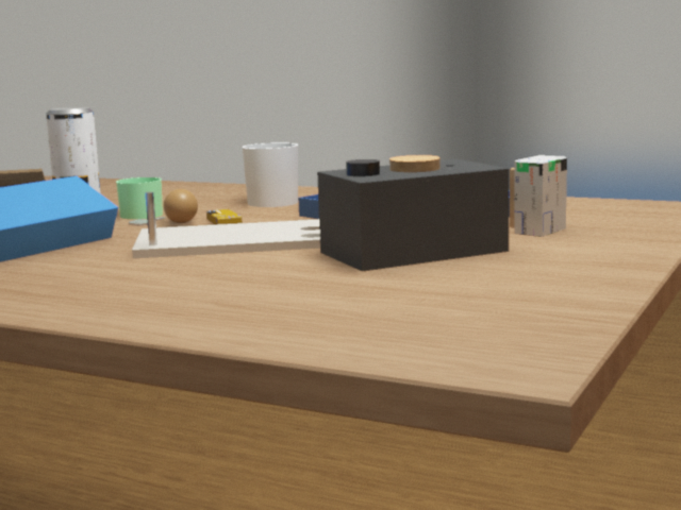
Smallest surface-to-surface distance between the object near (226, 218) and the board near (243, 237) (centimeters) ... 3.4 cm
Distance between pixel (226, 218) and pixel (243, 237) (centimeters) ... 11.8 cm
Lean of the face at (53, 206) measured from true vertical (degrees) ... 65 deg
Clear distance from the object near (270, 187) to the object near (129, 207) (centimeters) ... 10.8 cm
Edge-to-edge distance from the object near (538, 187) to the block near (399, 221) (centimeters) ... 5.2 cm
